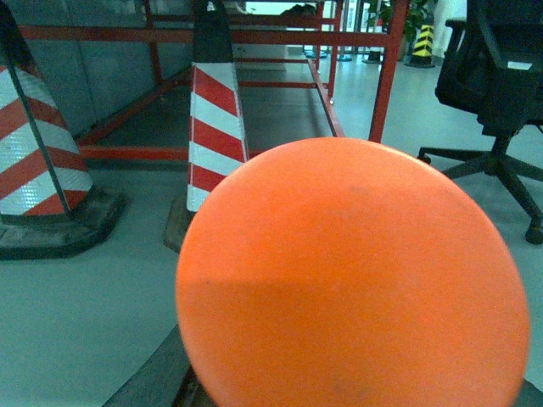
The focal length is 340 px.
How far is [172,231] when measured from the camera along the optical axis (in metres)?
1.05

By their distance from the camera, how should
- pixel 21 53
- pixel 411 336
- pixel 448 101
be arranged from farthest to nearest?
pixel 448 101 > pixel 21 53 > pixel 411 336

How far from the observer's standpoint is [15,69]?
2.733 ft

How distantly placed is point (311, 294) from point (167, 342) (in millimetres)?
39

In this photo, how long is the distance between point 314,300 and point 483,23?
4.172 feet

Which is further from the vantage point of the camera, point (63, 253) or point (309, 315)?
point (63, 253)

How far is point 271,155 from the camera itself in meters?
0.08

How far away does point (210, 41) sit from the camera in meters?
0.85

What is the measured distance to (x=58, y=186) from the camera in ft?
3.15

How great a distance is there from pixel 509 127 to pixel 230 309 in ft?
3.99

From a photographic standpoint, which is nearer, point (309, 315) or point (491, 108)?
point (309, 315)

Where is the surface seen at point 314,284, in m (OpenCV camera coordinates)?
(0.007, 0.014, 0.066)

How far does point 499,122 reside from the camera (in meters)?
1.03

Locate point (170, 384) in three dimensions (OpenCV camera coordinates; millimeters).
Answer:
(-22, 36, 70)

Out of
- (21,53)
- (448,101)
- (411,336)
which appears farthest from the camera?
(448,101)

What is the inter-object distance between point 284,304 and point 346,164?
33 millimetres

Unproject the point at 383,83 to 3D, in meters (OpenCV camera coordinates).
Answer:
(0.359, -0.429, 1.155)

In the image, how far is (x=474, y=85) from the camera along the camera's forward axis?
113.2 cm

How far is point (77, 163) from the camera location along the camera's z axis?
3.452 ft

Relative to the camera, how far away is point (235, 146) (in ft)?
3.16

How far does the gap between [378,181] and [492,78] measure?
1.18 m

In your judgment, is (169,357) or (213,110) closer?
(169,357)

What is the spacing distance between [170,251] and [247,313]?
39.68 inches
